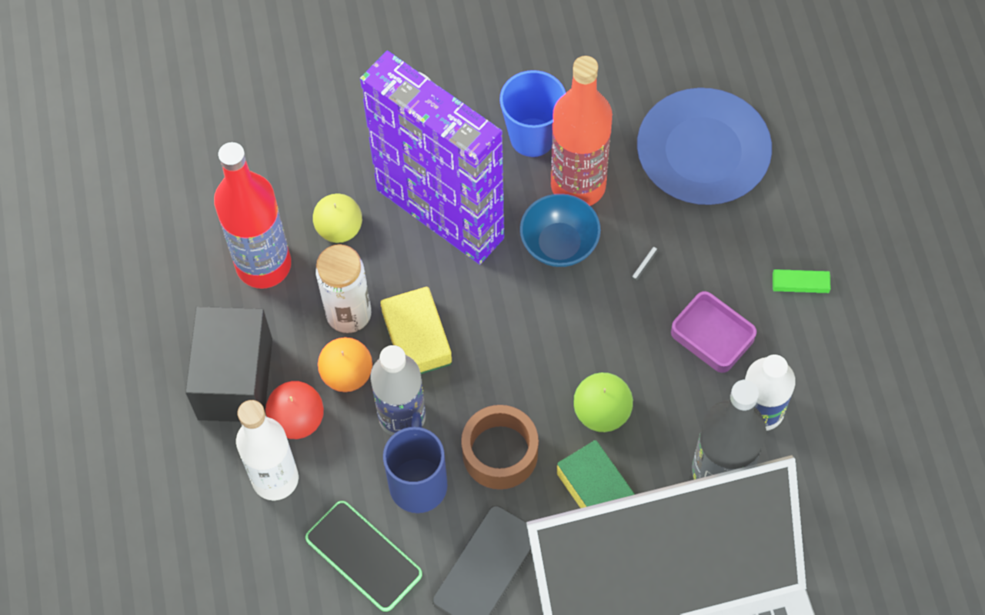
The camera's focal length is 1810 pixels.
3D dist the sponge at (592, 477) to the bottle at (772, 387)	0.25 m
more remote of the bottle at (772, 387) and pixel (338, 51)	pixel (338, 51)
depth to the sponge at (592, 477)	2.29 m
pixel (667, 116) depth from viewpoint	2.54 m
